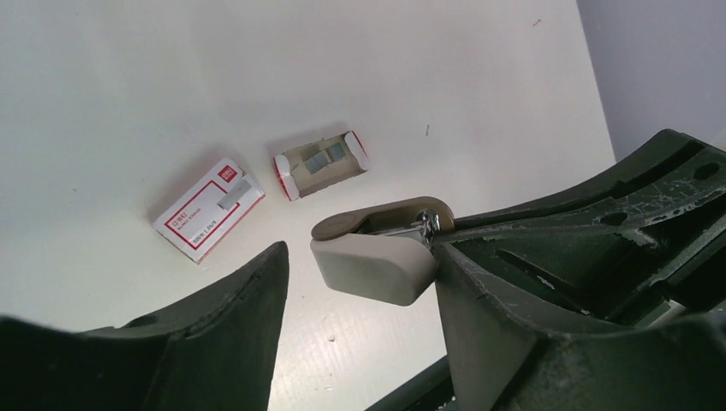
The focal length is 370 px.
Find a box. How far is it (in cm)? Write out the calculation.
Location: (208, 207)
Edges: (173, 244), (244, 173)
Size in pixels = √((244 − 173)² + (244 − 173)²) = 100 px
Real size ≈ 6.5 cm
Distance from the camera = focal length × real size ÷ size in pixels = 370 × 6.5 ÷ 100 = 24.1 cm
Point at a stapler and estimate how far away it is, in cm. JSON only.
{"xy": [377, 265], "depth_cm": 14.1}
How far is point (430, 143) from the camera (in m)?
0.37
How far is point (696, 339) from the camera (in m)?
0.04
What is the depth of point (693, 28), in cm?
48.3
